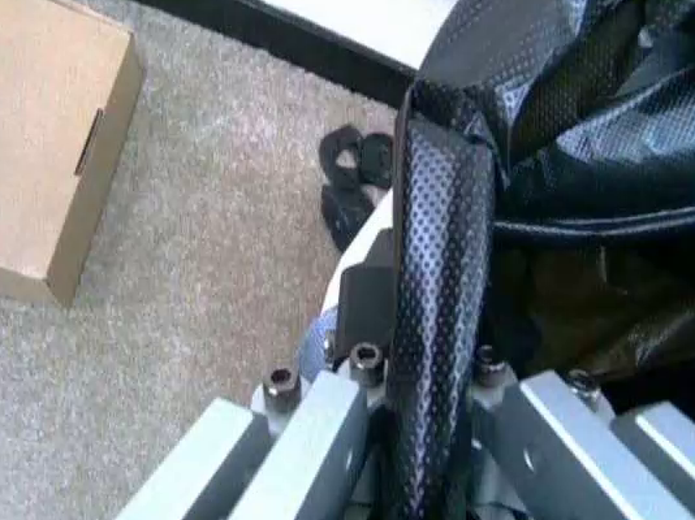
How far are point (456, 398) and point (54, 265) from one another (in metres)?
0.331

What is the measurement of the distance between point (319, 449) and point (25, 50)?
400mm

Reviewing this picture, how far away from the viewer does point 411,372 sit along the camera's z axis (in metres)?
0.089

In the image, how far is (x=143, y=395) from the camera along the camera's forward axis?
355 millimetres

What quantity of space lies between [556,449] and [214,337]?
0.349 meters

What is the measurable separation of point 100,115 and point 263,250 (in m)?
0.161

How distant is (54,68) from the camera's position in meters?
0.347

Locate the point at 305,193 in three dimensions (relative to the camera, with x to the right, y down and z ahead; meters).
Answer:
(-0.045, -0.053, 0.452)

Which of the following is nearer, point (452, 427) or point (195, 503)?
point (195, 503)

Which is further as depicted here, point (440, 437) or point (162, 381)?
point (162, 381)

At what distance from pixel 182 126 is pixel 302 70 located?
0.145 m

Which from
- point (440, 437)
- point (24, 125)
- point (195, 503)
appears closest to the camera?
point (195, 503)

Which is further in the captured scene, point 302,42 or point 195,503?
point 302,42

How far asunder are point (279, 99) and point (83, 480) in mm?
323

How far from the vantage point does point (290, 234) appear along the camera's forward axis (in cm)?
43.5

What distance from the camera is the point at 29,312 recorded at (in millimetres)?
345

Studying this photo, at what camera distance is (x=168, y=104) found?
16.98 inches

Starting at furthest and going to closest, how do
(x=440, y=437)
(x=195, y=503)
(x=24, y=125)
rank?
(x=24, y=125) > (x=440, y=437) > (x=195, y=503)

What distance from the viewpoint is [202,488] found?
7.0 centimetres

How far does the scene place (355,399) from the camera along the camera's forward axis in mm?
85

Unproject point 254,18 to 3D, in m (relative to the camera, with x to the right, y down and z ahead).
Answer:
(-0.099, -0.194, 0.454)

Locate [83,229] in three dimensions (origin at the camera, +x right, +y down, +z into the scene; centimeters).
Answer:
(-21.7, -1.9, 35.4)

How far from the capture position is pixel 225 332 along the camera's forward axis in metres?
0.389
